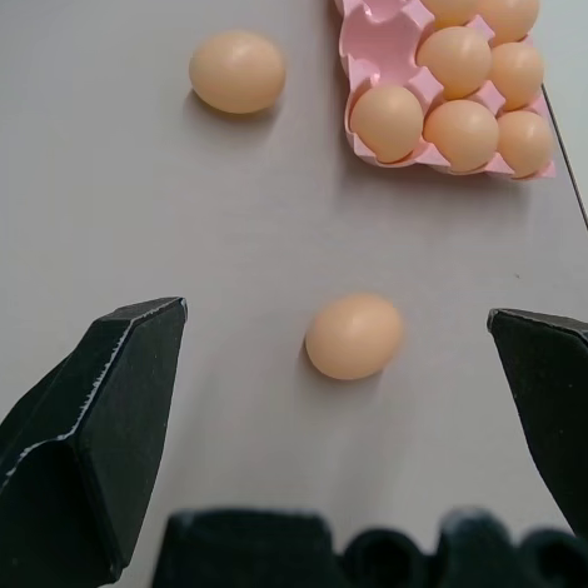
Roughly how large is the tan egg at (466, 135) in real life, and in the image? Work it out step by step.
Physical span: about 4.1 cm
Opposite edges: (440, 105), (489, 161)
Span in the image = sqrt((489 - 440)^2 + (161 - 105)^2) = 74 px
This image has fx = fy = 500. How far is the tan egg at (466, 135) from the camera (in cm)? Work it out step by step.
Distance = focal length * physical span / span in the image = 500 * 4.1 / 74 = 27.7 cm
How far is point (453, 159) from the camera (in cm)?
26.4
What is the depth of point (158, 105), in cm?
24.2
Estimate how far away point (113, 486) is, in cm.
6.4
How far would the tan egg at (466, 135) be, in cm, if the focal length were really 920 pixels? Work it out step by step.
Distance = focal length * physical span / span in the image = 920 * 4.1 / 74 = 51.0 cm
